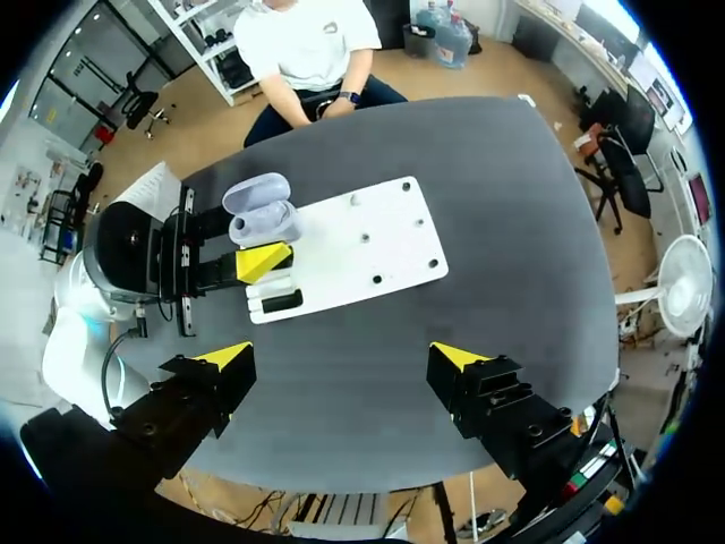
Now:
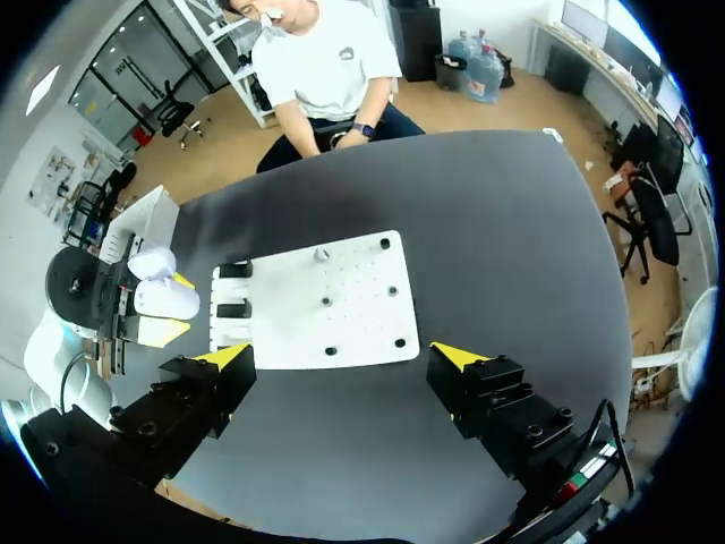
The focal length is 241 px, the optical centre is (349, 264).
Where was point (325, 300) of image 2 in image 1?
[365, 236]
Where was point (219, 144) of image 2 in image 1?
[188, 128]
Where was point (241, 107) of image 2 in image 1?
[208, 88]
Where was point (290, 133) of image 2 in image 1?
[278, 104]
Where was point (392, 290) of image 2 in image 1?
[420, 222]
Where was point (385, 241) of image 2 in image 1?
[406, 185]
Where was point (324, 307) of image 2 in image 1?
[364, 242]
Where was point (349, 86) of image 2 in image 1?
[331, 58]
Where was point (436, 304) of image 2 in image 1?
[454, 231]
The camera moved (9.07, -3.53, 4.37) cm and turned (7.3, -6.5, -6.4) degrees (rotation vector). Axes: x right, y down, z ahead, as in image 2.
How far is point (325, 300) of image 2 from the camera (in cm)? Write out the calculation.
In image 1: (365, 236)
Lens distortion: small
With the camera's turn undone = (365, 236) rotated by (-7.3, 6.5, 6.4) degrees = (394, 270)
Disparity in x = 394 - 325 = 69 px
Pixels from centre = 394 - 349 = 45 px
Depth = (focal length · move right - pixels from centre · move ahead) / disparity = (241 · 9.07 - 45 · 4.37) / 69 = (2185.87 - 196.65) / 69 = 1989.22 / 69 = 28.8 cm
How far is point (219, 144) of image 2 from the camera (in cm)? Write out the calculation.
In image 1: (188, 128)
Lens distortion: too large to triangulate
Estimated depth ≈ 188.2 cm
